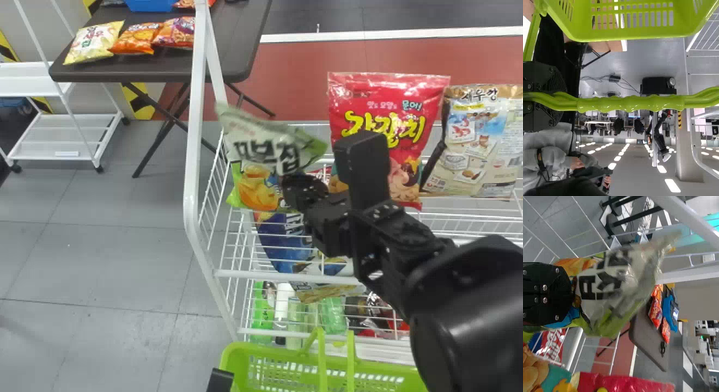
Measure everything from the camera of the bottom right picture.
**the depth at the surface at (x=646, y=316)? (Unit: m)**
Approx. 1.09 metres

**What's the spatial distance between the surface at (x=676, y=309) and the surface at (x=631, y=207)? (Unit: m)**
Approx. 2.29 metres

**Which of the surface at (x=631, y=207) and the surface at (x=676, y=309) is the camera farther from?**
The surface at (x=631, y=207)

**What's the depth to the surface at (x=567, y=381)? (Unit: m)**
Approx. 0.19 metres

**Please compare the surface at (x=631, y=242) and the surface at (x=665, y=341) and say which is nearer to the camera.**
The surface at (x=665, y=341)

**Can you tell how far the surface at (x=630, y=205) is from the camera? (Unit: m)**
Approx. 2.94 metres

